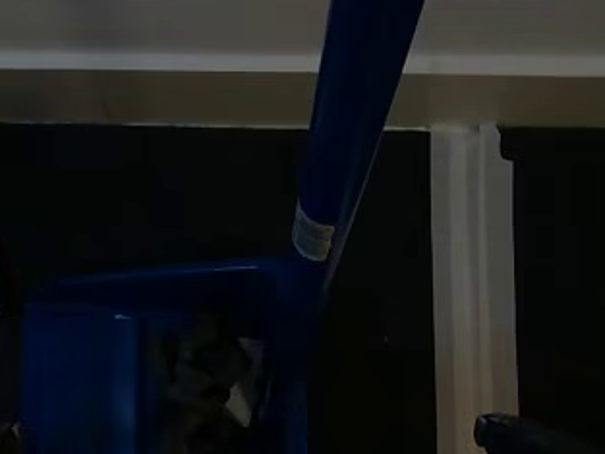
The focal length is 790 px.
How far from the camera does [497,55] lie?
67.3 cm

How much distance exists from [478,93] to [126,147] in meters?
0.31

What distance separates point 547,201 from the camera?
0.73 meters

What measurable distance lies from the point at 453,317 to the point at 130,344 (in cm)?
27.7

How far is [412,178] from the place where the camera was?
2.418 feet

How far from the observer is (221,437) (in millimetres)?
591

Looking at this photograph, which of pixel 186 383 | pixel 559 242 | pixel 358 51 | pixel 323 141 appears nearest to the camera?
pixel 358 51

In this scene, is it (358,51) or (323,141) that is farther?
(323,141)

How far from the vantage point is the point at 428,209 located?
72.6 cm

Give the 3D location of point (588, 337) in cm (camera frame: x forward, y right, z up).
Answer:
(69.0, 23.7, -9.5)

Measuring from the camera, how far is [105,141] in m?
0.73

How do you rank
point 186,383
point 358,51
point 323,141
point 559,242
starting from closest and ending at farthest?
point 358,51, point 323,141, point 186,383, point 559,242

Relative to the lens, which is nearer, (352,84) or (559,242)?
(352,84)

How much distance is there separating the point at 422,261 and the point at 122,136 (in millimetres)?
298

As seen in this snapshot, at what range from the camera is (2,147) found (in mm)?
716

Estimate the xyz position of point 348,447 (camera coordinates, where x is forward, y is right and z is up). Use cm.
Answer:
(63.9, 3.7, -18.2)

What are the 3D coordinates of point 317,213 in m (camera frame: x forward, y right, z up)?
(0.238, 0.004, 0.004)

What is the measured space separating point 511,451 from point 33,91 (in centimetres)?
65.4

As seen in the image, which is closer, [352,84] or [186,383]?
[352,84]

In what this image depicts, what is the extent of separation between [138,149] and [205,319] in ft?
0.64

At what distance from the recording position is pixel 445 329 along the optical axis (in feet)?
2.24

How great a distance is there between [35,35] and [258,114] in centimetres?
20.5

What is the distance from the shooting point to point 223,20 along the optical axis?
0.62 m
